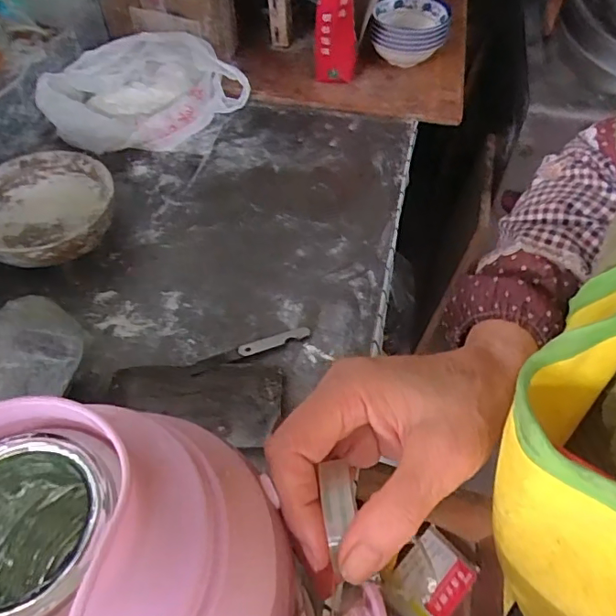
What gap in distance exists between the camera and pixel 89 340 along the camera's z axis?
58.9 cm

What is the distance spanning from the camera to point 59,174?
0.750 m

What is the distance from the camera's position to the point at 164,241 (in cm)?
72.6

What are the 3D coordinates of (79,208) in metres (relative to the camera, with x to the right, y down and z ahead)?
(-0.329, -0.143, 0.749)

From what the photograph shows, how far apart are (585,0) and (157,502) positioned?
5.362 feet

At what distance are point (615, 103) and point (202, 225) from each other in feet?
2.693

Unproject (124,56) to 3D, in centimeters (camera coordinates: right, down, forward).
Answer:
(-31.3, -42.8, 88.9)

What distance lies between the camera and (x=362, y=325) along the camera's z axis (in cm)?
63.5

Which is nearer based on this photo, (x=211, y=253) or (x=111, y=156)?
(x=211, y=253)

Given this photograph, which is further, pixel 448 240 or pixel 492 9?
pixel 448 240

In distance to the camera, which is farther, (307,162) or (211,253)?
(307,162)

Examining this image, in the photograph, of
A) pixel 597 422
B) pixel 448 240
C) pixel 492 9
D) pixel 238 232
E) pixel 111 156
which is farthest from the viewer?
pixel 448 240

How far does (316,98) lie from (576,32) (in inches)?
32.14

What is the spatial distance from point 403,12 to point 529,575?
1.052 meters

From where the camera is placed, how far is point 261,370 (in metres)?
0.581

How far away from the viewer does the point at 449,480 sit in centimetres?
20.7

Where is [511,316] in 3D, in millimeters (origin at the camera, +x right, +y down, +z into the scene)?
(107, 4, 267)

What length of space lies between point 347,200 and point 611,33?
932mm

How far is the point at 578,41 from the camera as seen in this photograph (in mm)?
1280

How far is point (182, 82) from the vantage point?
35.85 inches

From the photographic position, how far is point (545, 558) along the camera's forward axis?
20.4cm

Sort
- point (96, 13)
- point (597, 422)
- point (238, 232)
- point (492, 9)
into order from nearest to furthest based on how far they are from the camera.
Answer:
point (597, 422) → point (238, 232) → point (96, 13) → point (492, 9)

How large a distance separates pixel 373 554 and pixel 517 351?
12.2 centimetres
